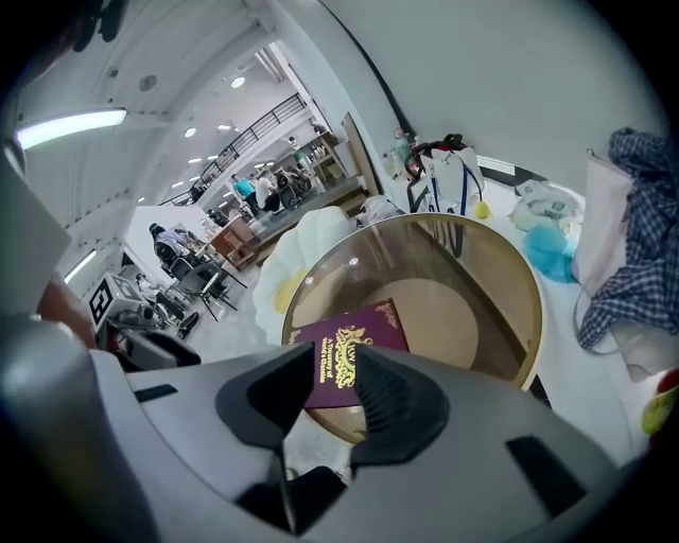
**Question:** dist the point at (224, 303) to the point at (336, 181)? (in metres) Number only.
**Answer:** 2.72

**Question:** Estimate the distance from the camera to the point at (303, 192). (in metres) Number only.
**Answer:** 2.90

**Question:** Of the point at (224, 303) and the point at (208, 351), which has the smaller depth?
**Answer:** point at (208, 351)

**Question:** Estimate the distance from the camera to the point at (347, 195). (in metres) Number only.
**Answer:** 2.10

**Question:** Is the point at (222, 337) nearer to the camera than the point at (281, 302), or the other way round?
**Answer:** point at (281, 302)

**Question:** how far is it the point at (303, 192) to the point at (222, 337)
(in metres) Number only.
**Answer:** 2.71

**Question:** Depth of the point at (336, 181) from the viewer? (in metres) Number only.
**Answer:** 2.71

